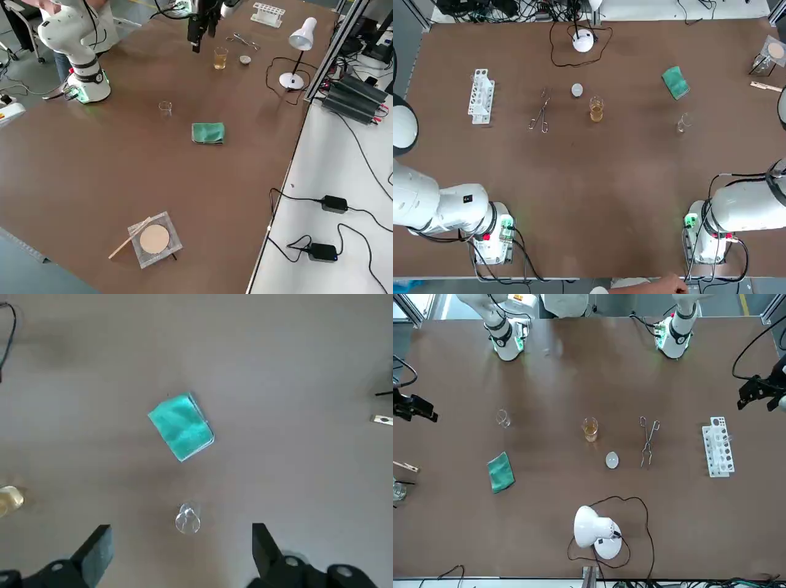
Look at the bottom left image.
left or right from the gripper to the folded green cloth seen at 182,427: Left
in-hand camera vertical offset from the tool axis to the folded green cloth seen at 182,427: 4.1 cm up
